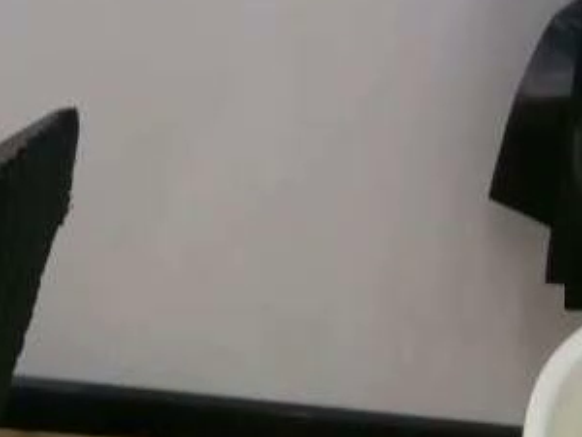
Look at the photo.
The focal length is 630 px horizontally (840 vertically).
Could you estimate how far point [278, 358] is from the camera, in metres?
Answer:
Roughly 0.545m.
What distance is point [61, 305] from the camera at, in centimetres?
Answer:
Roughly 56.2cm.
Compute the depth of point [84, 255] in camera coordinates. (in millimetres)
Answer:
Roughly 540mm.
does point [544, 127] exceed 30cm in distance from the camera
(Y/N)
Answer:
Y.
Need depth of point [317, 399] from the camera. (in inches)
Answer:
Roughly 21.8in.
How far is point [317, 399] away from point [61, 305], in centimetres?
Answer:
Roughly 23.3cm.
